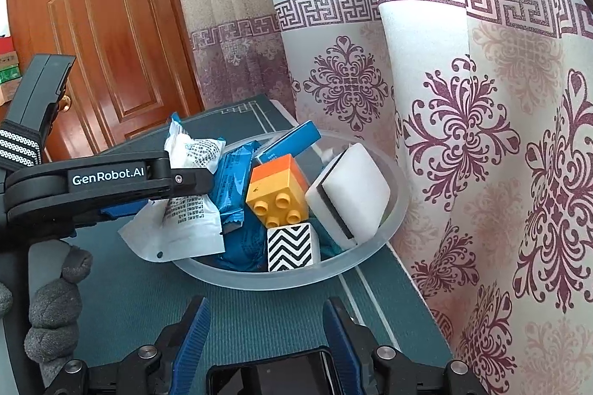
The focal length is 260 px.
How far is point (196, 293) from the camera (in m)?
0.199
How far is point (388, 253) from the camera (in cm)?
18.8
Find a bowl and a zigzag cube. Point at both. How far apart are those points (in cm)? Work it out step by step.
Bowl: at (392, 216), depth ≈ 17.0 cm
Zigzag cube: at (291, 249), depth ≈ 16.6 cm
Gap in the image plane ≈ 7.6 cm
Depth gap = 17.0 - 16.6 = 0.4 cm
Distance = √(gap in the image plane² + depth gap²) = √(7.6² + 0.4²) = 7.6 cm
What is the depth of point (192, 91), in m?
0.867
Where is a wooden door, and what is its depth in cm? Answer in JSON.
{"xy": [107, 50], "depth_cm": 67.2}
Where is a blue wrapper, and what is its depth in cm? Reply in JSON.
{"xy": [234, 186], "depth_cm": 18.2}
